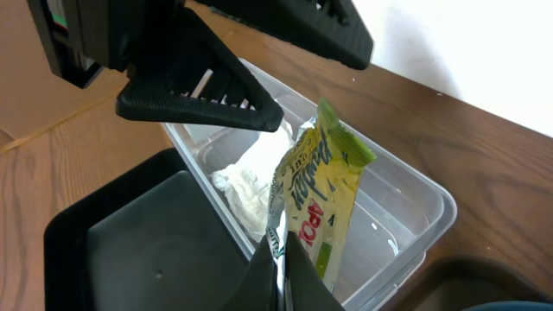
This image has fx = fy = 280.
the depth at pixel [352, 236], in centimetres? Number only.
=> 28.3
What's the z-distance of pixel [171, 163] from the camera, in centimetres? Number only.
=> 39.1
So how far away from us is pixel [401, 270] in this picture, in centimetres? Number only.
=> 16.5
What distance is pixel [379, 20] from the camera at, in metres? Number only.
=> 0.419
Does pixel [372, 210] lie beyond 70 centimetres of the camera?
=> No
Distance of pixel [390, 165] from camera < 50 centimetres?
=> Yes
